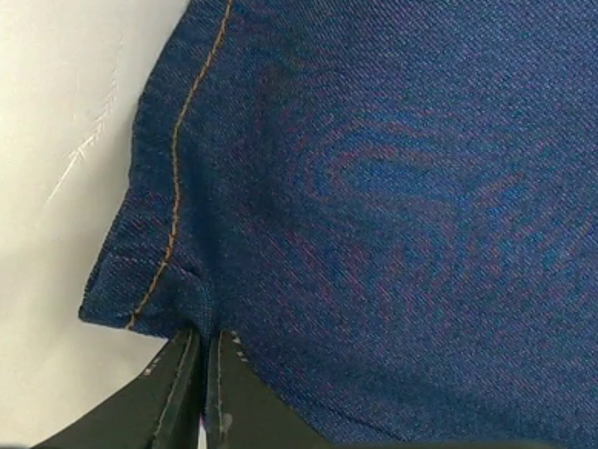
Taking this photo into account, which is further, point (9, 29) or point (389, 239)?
point (389, 239)

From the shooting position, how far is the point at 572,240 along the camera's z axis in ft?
0.506

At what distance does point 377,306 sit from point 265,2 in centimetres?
8.0

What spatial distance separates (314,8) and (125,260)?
7.6 centimetres

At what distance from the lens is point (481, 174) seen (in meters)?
0.150

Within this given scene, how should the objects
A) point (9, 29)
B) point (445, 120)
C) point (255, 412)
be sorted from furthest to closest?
1. point (445, 120)
2. point (9, 29)
3. point (255, 412)

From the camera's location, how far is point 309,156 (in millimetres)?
147

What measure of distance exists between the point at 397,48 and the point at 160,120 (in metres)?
0.061

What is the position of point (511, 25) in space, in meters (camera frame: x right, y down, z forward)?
(0.047, -0.045, 0.146)

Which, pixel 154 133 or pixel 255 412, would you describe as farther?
pixel 154 133

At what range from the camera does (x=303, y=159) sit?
5.82 inches

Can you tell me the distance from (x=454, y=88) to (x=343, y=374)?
0.251 ft

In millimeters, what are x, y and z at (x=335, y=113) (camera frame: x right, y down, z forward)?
(8, -26, 146)

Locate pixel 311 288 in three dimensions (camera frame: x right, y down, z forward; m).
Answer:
(0.003, 0.016, 0.155)

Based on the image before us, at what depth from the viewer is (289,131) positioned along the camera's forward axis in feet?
0.486

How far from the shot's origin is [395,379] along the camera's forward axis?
161 millimetres

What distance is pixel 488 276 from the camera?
0.154 meters

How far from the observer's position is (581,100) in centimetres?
14.9

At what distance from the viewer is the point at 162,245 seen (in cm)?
15.0

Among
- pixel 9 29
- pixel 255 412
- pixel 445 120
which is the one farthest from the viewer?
pixel 445 120

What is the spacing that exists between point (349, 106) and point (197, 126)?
1.54 inches

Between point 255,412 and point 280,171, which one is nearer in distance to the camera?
point 255,412

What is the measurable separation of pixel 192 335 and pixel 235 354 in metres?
0.017
